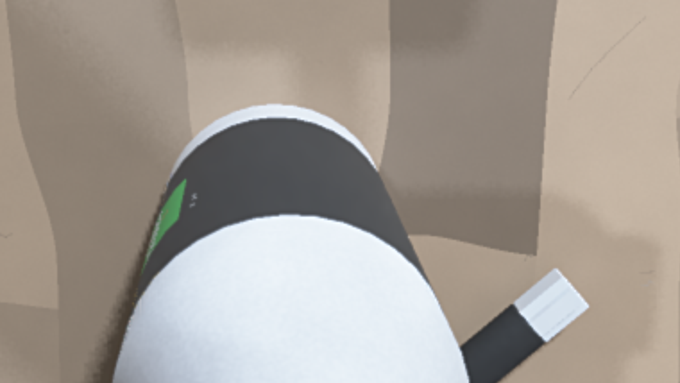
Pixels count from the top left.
(1) Estimate the distance from the camera to the surface at 161,185. In metres, please.
Solution: 0.262 meters.
(2) Estimate the distance from the camera to the plug at 519,331. In metres, please.
Solution: 0.270 meters.
(3) Estimate the distance from the camera to the surface at 88,276. In metres, please.
Solution: 0.267 meters.
(4) Estimate the distance from the camera to the surface at 646,222. In metres, please.
Solution: 0.277 meters.
(5) Estimate the distance from the camera to the bottle at 285,315. In metres, please.
Solution: 0.147 meters.
(6) Estimate the distance from the camera to the surface at 34,337. In metres, please.
Solution: 0.271 meters.
